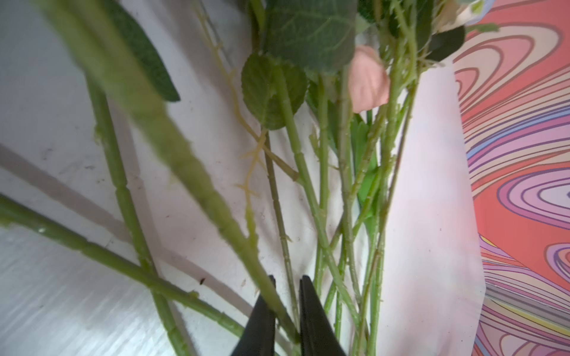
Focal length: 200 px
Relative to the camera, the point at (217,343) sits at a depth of 11.6 centimeters.
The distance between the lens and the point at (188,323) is 10.6 centimeters.
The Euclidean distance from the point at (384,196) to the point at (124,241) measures 17.6 centimeters.
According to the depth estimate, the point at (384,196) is 17.1 centimeters from the camera.
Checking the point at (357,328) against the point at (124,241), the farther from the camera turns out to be the point at (357,328).
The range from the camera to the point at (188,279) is 10.4 centimeters.
